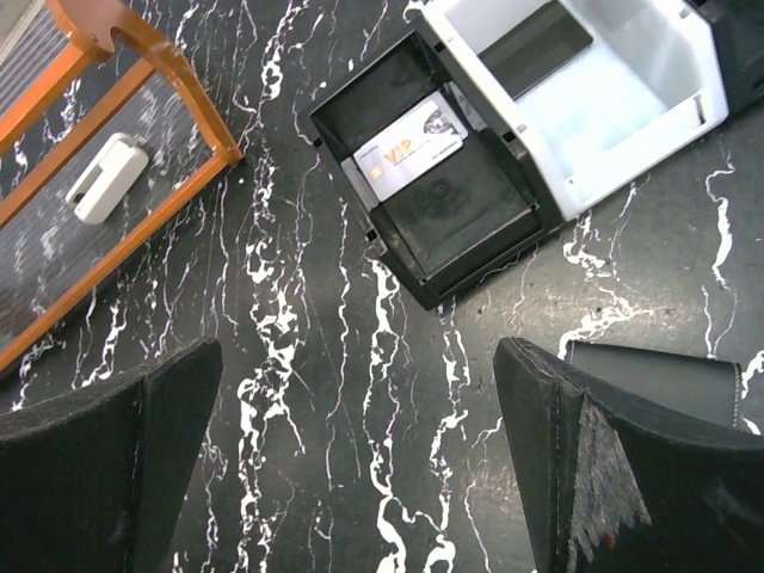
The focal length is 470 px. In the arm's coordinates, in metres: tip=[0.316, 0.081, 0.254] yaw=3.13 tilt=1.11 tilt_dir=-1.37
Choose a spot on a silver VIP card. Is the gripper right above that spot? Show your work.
Silver VIP card: pixel (427, 134)
Where the gripper would land: (485, 363)
Gap right in the image ≈ -0.038 m
Gap up in the image ≈ 0.196 m
Image right, in the arm's axes = (cos(yaw), sin(yaw)) = (cos(3.13), sin(3.13)) = (-1.000, 0.012)
Image up, in the arm's axes = (-sin(yaw), cos(yaw)) = (-0.012, -1.000)
Move = gap right * image right + gap up * image up = -0.038 * (-1.000, 0.012) + 0.196 * (-0.012, -1.000) = (0.036, -0.196) m
Goal = tip + move = (0.316, 0.081) + (0.036, -0.196) = (0.352, -0.115) m
Distance to move = sqrt(0.036^2 + (-0.196)^2) = 0.199 m
Lined up (within 0.02 m)? 0.199 >= 0.02, so no
